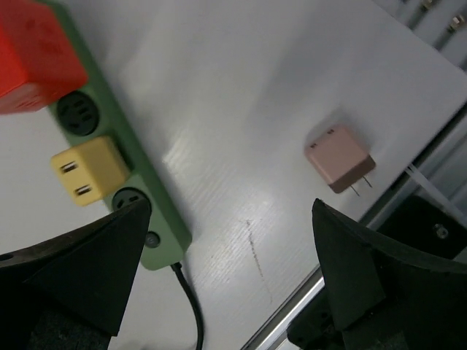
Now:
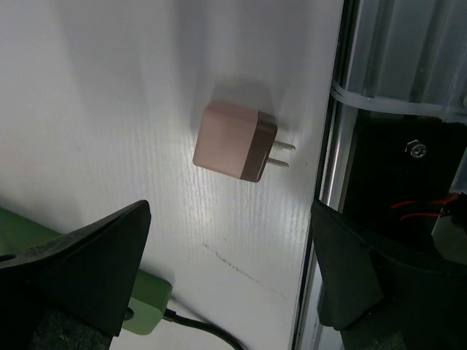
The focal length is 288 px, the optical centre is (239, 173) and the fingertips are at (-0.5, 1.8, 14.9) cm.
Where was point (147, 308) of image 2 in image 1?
[173, 242]
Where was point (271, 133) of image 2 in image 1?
[371, 167]
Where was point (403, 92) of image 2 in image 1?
[447, 192]
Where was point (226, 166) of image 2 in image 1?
[326, 169]
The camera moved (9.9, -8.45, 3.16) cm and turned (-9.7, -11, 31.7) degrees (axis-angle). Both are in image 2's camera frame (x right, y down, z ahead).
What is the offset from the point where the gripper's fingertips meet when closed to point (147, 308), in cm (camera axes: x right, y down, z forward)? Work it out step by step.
In image 1: (173, 242)
Lens distortion: small
With the camera's turn undone = (173, 242) rotated by (9.7, 11, -31.7) degrees = (259, 202)
Disparity in x = 259 − 147 = 112 px
Pixels from centre = 259 − 239 = 20 px
Depth = (focal length × move right − pixels from centre × move ahead) ÷ disparity = (288 × 9.9 − 20 × 3.16) ÷ 112 = (2851.2 − 63.2) ÷ 112 = 2788 ÷ 112 = 24.9 cm
Right of the camera = (x − centre x) × depth ÷ focal length = (147 − 239) × 24.9 ÷ 288 = -8.0 cm
Down from the camera = (y − centre y) × depth ÷ focal length = (308 − 173) × 24.9 ÷ 288 = 11.7 cm
From the fingertips = (right, down, depth) − fingertips = (-8.0, 11.7, 24.9) − (-0.5, 1.8, 14.9) = (-7.5, 9.9, 10.0) cm
Would closing now pinch that exact spot? no
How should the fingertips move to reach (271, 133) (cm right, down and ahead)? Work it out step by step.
In image 1: (371, 167)
Lens distortion: small
With the camera's turn undone = (371, 167) rotated by (9.7, 11, -31.7) degrees = (408, 20)
Disparity in x = 408 − 271 = 137 px
Pixels from centre = 408 − 239 = 169 px
Depth = (focal length × move right − pixels from centre × move ahead) ÷ disparity = (288 × 9.9 − 169 × 3.16) ÷ 137 = (2851.2 − 534.04) ÷ 137 = 2317.16 ÷ 137 = 16.9 cm
Right of the camera = (x − centre x) × depth ÷ focal length = (271 − 239) × 16.9 ÷ 288 = 1.9 cm
Down from the camera = (y − centre y) × depth ÷ focal length = (133 − 173) × 16.9 ÷ 288 = -2.3 cm
From the fingertips = (right, down, depth) − fingertips = (1.9, -2.3, 16.9) − (-0.5, 1.8, 14.9) = (2.4, -4.1, 2.0) cm
Would closing now pinch that exact spot? no
